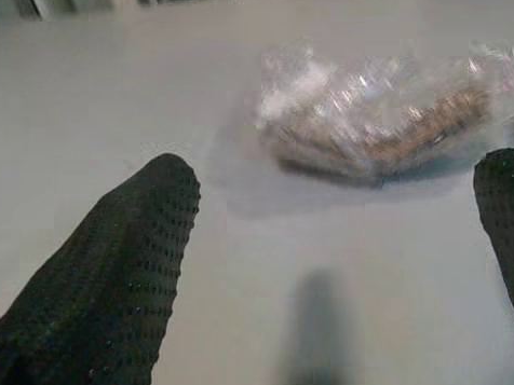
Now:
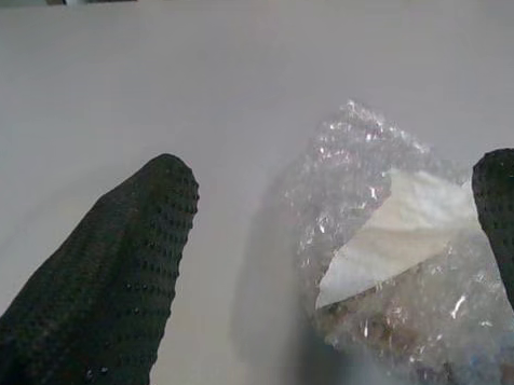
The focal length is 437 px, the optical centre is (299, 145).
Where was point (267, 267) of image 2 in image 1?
[238, 141]
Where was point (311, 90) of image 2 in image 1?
[271, 49]
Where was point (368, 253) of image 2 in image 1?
[296, 91]
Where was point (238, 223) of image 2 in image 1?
[216, 123]
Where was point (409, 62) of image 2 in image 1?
[349, 25]
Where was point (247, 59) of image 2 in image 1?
[220, 36]
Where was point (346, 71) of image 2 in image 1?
[299, 36]
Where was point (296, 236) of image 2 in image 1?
[258, 124]
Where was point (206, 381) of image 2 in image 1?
hidden
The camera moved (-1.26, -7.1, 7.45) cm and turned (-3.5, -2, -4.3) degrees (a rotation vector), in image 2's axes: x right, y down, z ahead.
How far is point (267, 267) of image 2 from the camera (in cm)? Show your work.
Same point in image 1: (238, 141)
Lens distortion: small
Without the rotation = (238, 141) rotated by (3.5, 2, 4.3) degrees = (255, 110)
Shift in y = 110 - 267 = -157 px
Pixels from centre = 110 - 145 = -35 px
Depth = (focal length * move down - pixels from centre * move ahead) / shift = (437 * (-7.1) - (-35) * 7.45) / (-157) = (-3102.7 - (-260.75)) / (-157) = -2841.95 / (-157) = 18.1 cm
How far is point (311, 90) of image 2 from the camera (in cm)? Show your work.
Same point in image 1: (271, 49)
Lens distortion: small
Without the rotation = (271, 49) rotated by (3.5, 2, 4.3) degrees = (294, 19)
Shift in y = 19 - 90 = -71 px
Pixels from centre = 19 - 145 = -126 px
Depth = (focal length * move down - pixels from centre * move ahead) / shift = (437 * (-7.1) - (-126) * 7.45) / (-71) = (-3102.7 - (-938.7)) / (-71) = -2164 / (-71) = 30.5 cm
